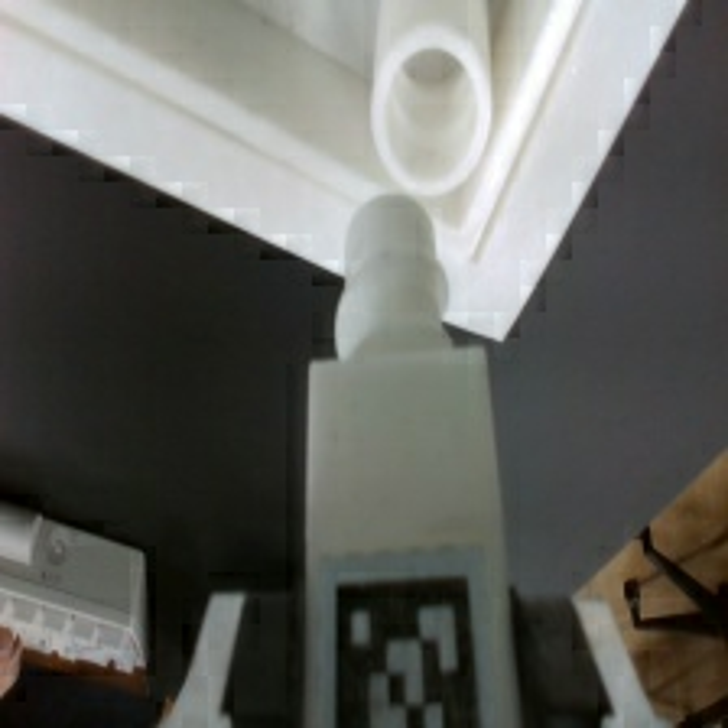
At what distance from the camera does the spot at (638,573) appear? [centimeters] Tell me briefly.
Looking through the camera, the spot at (638,573) is about 189.0 centimeters away.
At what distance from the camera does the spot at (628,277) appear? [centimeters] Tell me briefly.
Looking through the camera, the spot at (628,277) is about 20.5 centimeters away.
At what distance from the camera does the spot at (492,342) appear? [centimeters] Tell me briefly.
Looking through the camera, the spot at (492,342) is about 23.0 centimeters away.
